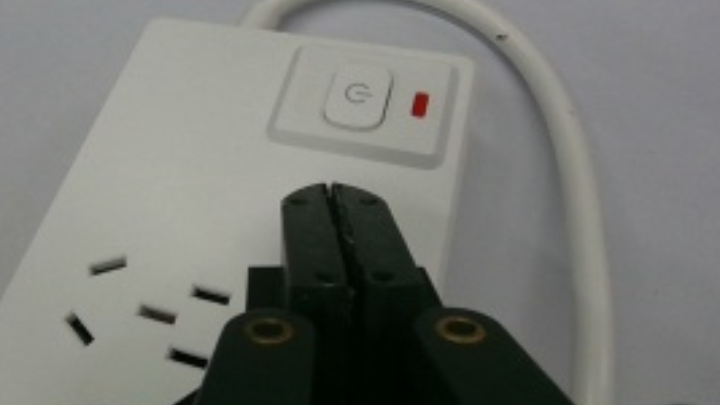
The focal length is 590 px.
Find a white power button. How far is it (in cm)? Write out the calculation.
Pixel: (362, 82)
Edge pixels: (331, 90), (386, 102)
Apparent size = sqrt((386 - 331)**2 + (102 - 90)**2) = 56 px
Physical size ~ 1.3 cm
Depth = focal length * physical size / apparent size = 590 * 1.3 / 56 = 13.7 cm
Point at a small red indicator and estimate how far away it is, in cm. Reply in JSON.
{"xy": [422, 95], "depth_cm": 12.9}
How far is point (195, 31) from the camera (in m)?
0.150
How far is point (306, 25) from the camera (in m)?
0.179
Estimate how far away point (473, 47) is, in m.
0.167
